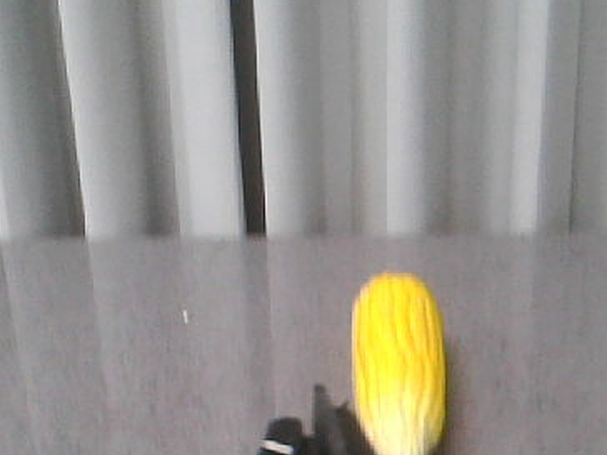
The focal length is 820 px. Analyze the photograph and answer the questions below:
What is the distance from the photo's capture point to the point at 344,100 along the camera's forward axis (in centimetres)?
74.2

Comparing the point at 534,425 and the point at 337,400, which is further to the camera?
the point at 337,400

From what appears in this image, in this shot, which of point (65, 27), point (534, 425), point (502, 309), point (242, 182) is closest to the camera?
point (534, 425)

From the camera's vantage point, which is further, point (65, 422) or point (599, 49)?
point (599, 49)

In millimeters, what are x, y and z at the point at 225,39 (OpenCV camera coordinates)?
(-69, -167, 735)

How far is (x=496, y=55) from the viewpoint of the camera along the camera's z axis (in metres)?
0.709

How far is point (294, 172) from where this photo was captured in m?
0.758

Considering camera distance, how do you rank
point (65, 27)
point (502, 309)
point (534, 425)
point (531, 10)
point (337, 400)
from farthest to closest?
1. point (65, 27)
2. point (531, 10)
3. point (502, 309)
4. point (337, 400)
5. point (534, 425)

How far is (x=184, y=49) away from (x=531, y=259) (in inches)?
13.86

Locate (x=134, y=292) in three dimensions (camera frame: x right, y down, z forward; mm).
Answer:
(-132, 51, 638)

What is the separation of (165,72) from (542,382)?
1.492 ft

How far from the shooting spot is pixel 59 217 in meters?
0.809

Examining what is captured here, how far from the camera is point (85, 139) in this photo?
76.8 cm

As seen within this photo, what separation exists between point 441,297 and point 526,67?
22.3 centimetres

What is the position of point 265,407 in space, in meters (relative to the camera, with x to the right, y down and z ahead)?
(-0.020, 0.098, 0.445)

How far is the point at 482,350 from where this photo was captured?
507 millimetres

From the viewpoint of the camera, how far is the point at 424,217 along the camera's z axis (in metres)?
0.741

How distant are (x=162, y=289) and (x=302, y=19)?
0.865ft

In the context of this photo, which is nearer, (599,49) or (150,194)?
(599,49)

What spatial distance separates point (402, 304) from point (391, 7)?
1.051 feet

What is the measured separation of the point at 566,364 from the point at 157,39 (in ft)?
1.518

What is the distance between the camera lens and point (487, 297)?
23.59 inches

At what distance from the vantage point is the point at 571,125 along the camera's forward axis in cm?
71.5
